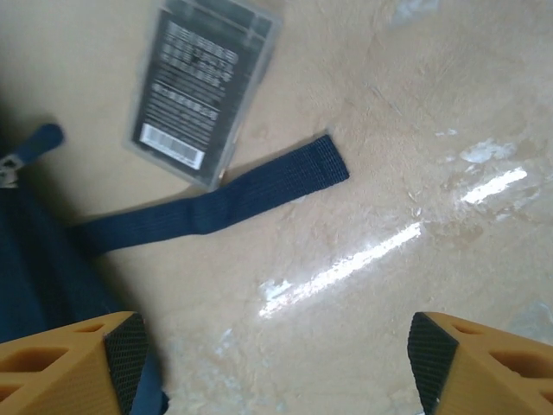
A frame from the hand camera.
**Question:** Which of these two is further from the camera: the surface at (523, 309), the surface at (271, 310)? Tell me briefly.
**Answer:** The surface at (271, 310) is the farther one.

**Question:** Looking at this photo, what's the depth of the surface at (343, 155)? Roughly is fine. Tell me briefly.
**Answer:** The depth is 6 inches.

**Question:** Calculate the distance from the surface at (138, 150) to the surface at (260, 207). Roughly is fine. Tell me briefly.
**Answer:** Roughly 3 inches in a straight line.

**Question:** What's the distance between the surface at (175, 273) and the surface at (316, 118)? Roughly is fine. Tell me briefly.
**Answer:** Roughly 5 inches.

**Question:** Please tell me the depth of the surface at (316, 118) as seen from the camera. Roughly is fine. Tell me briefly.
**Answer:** 6 inches or so.

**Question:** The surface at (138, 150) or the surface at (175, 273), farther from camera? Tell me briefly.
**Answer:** It's the surface at (175, 273).

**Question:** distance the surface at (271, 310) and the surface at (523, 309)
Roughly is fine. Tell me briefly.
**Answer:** Best guess: 5 inches.

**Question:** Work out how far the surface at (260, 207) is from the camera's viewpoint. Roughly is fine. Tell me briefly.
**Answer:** Depth: 7 inches.

